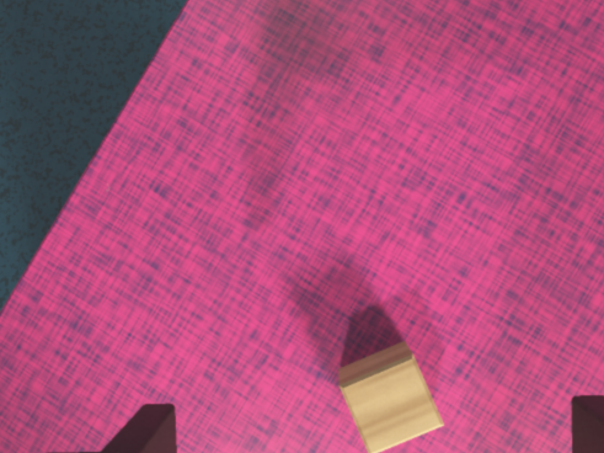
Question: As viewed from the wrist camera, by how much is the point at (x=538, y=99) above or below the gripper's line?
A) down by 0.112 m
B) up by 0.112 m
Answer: B

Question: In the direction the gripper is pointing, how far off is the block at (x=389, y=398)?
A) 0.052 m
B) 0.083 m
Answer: A

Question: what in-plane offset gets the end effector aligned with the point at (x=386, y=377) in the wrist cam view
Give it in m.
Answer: Right by 0.010 m, then up by 0.000 m.

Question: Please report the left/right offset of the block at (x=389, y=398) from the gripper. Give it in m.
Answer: Right by 0.011 m.

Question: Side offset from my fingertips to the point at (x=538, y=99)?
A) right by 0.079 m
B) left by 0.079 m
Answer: A

